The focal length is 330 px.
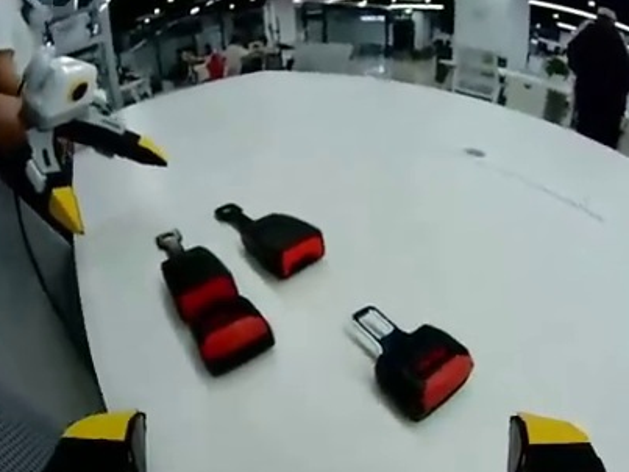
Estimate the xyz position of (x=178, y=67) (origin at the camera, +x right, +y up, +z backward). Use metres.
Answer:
(-2.433, 3.071, -5.087)

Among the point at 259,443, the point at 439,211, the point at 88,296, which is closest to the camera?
the point at 259,443

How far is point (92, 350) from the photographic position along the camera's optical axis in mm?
226

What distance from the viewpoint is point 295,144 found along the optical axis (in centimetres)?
59.4

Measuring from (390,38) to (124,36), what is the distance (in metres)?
4.859

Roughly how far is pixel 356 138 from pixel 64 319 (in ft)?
1.816

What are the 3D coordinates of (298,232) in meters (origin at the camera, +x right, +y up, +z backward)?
(-0.014, 0.004, -0.297)

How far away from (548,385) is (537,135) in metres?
0.755

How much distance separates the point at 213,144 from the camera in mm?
640

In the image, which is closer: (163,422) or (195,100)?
(163,422)

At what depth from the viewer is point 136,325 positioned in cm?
25.0

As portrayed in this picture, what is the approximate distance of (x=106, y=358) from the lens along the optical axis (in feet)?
0.721

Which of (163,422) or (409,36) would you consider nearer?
(163,422)

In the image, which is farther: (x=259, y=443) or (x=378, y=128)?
(x=378, y=128)

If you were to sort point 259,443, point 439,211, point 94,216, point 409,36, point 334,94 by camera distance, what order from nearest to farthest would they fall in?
point 259,443
point 439,211
point 94,216
point 334,94
point 409,36

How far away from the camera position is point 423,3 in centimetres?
444.7

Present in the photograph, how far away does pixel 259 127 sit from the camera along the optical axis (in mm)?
715

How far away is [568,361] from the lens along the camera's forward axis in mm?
193

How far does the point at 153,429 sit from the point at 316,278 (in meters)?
0.183

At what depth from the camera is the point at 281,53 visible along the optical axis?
4.246 meters

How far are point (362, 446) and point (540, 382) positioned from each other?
0.464 feet

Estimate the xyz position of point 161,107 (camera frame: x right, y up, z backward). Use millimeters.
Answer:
(-609, 525, -1158)

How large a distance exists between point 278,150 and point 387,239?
313 mm
